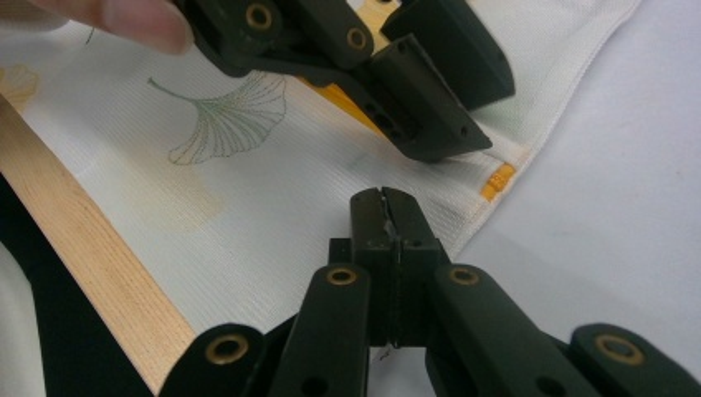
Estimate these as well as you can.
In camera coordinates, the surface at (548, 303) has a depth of 96 mm.
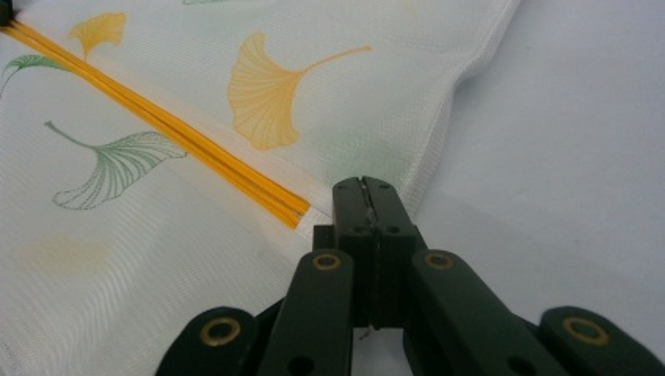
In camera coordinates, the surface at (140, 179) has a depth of 141 mm.
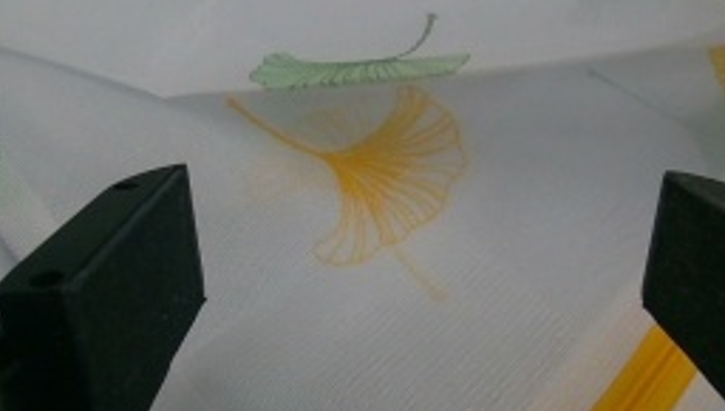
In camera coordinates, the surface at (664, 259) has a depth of 86 mm.
